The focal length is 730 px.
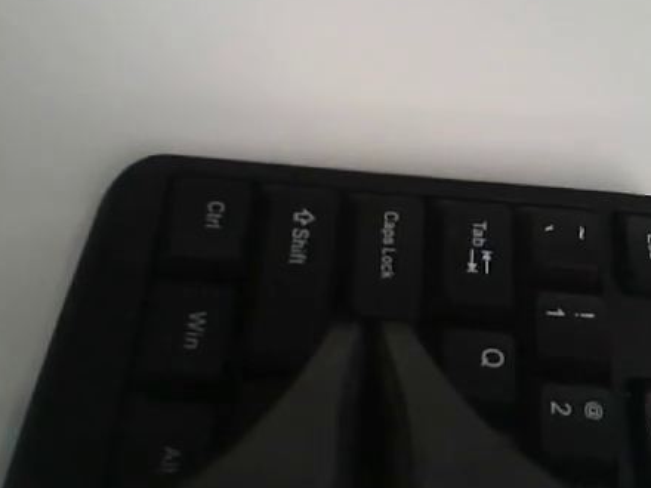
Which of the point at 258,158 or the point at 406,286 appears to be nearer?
the point at 406,286

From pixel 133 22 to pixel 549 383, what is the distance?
0.457 feet

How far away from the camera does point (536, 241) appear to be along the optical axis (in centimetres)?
15.5

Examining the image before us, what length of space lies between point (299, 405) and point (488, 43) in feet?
0.47

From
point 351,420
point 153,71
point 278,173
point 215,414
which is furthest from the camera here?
point 153,71

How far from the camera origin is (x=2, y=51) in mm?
190

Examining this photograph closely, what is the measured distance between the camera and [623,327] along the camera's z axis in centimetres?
15.1

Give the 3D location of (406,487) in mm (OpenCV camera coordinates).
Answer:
(8, 23, 70)

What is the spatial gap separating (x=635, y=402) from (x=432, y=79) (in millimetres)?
97

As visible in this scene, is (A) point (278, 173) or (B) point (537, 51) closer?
(A) point (278, 173)

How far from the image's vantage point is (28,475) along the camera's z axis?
0.14 metres

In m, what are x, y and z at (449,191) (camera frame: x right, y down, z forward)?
(0.028, -0.012, 0.163)

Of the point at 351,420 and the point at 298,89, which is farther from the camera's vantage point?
the point at 298,89

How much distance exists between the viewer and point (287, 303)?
14.8cm

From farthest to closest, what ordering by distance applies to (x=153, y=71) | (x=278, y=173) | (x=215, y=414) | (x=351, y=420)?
1. (x=153, y=71)
2. (x=278, y=173)
3. (x=215, y=414)
4. (x=351, y=420)

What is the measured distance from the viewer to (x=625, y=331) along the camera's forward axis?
0.15m

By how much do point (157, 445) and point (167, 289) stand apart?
0.03m

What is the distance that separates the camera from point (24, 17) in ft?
0.64

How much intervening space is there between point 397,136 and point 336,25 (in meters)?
0.04

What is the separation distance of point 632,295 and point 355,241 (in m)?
0.06

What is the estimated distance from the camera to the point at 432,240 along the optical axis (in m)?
0.16

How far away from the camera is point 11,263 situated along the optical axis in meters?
0.17

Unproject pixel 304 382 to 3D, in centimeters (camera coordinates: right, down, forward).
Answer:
(-0.3, 1.8, 9.5)
